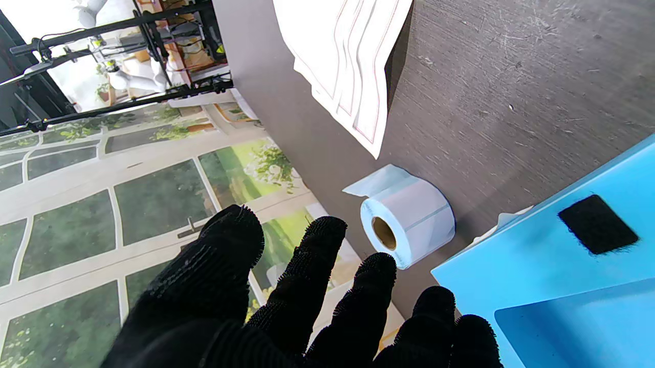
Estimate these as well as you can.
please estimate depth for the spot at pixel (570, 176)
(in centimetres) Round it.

I'd estimate 18 centimetres.

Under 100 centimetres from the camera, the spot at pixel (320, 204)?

Yes

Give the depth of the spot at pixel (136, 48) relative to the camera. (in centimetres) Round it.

Depth: 207 centimetres.

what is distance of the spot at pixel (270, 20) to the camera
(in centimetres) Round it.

I'd say 48 centimetres.

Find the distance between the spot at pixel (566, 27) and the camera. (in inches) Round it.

The spot at pixel (566, 27) sits about 6 inches away.

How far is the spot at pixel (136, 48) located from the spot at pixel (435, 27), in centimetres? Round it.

It comes to 255 centimetres.

